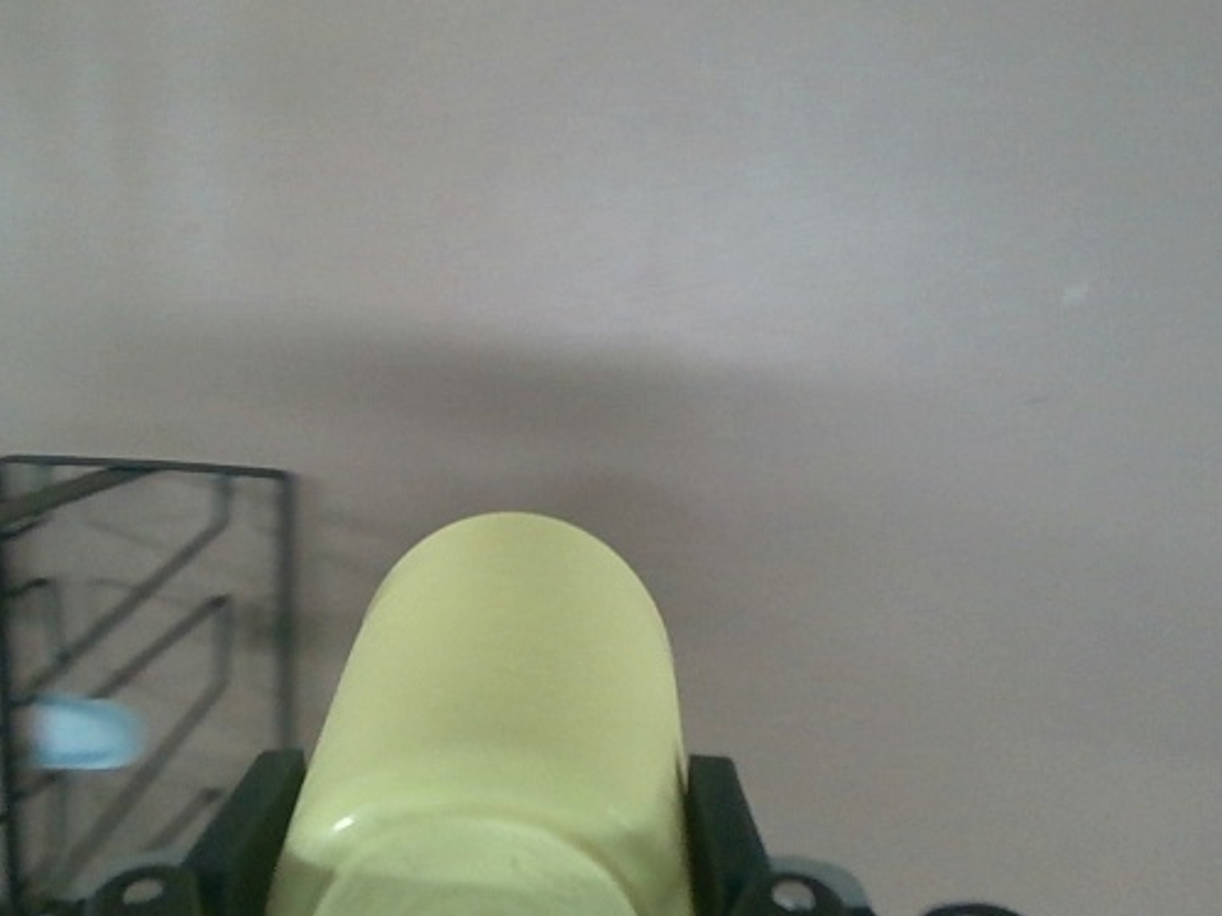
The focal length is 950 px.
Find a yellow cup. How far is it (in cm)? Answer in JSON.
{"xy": [486, 865], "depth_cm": 12.1}
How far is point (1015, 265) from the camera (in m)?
0.364
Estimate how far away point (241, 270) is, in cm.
38.3
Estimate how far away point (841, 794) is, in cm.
40.2
